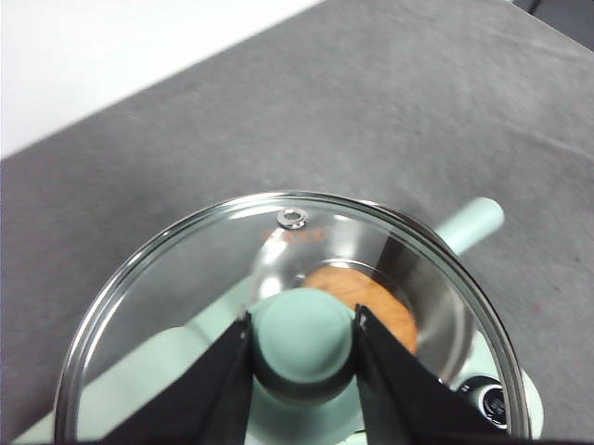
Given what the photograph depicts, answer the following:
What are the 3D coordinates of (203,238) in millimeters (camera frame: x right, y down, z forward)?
(-43, 7, 181)

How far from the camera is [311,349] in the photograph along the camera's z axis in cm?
10.8

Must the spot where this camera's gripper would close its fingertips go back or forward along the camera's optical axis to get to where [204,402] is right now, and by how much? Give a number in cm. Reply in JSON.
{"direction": "back", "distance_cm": 4.5}

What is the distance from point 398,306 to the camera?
0.178 meters

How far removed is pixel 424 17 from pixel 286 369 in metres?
0.728

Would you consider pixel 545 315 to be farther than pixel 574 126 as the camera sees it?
No

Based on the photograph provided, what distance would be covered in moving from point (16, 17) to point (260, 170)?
27.9cm

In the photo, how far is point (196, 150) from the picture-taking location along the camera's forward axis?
51.3cm

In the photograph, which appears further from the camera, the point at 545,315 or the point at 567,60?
the point at 567,60

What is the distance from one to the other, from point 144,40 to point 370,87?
0.302 meters

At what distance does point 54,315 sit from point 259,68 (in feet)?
1.325

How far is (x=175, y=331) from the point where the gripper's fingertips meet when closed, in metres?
0.073

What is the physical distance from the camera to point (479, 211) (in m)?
0.363

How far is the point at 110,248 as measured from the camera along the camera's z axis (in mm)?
438

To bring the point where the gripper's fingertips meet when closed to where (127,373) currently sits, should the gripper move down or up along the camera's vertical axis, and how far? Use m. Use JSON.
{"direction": "down", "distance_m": 0.026}

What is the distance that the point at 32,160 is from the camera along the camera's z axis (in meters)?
0.486

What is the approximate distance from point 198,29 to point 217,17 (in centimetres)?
3.3

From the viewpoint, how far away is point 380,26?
2.206 feet

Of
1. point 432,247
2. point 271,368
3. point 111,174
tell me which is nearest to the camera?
point 271,368

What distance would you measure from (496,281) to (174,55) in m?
0.489

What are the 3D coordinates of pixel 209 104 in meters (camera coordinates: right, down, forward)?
(-0.124, -0.156, 0.553)

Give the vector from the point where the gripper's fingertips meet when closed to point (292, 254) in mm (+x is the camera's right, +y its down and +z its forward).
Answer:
(-6, -16, 64)

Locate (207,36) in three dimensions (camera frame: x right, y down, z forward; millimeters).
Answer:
(-132, -256, 581)

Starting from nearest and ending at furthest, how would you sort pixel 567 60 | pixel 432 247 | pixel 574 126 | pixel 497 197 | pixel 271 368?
pixel 271 368 < pixel 432 247 < pixel 497 197 < pixel 574 126 < pixel 567 60

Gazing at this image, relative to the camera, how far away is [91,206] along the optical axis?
0.462 metres

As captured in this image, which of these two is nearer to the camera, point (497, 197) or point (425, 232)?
point (425, 232)

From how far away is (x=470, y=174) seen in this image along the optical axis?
53.6 centimetres
